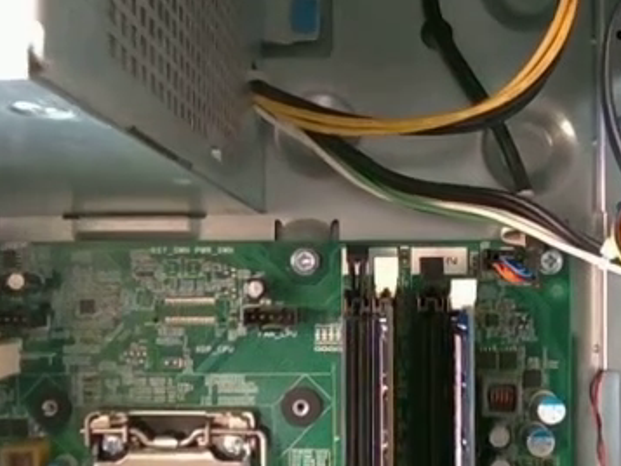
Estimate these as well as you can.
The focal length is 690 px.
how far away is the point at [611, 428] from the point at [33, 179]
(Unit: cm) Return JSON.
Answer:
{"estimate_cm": 17.8}
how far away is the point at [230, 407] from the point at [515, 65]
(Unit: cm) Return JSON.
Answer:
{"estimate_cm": 13.7}
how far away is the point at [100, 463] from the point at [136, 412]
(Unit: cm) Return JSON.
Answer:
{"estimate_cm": 1.8}
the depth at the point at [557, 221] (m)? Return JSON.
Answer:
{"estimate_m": 0.192}
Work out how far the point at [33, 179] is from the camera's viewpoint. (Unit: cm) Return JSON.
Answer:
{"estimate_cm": 14.0}
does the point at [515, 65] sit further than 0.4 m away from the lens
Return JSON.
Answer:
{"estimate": false}
